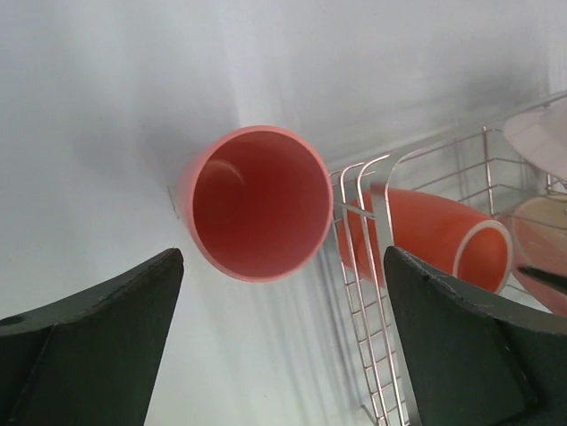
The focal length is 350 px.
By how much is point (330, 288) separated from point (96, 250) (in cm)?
19.9

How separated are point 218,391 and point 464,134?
0.35m

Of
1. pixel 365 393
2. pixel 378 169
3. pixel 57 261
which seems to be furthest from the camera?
pixel 365 393

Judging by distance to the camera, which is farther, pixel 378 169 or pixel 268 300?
pixel 268 300

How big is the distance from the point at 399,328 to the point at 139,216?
0.19m

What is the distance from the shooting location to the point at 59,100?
0.723 ft

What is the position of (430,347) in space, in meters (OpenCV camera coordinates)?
(0.043, 0.040, 0.101)

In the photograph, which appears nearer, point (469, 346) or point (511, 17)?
point (469, 346)

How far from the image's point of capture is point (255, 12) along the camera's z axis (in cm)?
26.6

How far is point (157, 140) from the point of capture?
0.25 metres

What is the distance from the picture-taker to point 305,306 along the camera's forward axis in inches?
12.48

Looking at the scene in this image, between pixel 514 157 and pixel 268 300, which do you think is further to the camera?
pixel 514 157

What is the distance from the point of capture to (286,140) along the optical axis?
0.18 metres

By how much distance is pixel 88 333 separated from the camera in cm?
8.1

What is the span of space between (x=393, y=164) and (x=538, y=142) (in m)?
0.20

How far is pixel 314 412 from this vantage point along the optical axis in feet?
1.11

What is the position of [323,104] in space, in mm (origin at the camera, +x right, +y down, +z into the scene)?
(34, -93, 300)

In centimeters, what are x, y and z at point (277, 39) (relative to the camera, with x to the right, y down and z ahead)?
(-0.5, -13.7, 27.6)

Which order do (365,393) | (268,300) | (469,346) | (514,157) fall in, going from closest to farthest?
(469,346)
(268,300)
(365,393)
(514,157)

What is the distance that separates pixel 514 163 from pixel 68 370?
0.48 metres

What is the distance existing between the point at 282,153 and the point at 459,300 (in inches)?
5.36

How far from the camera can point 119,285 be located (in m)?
0.10

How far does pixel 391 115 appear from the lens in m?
0.33
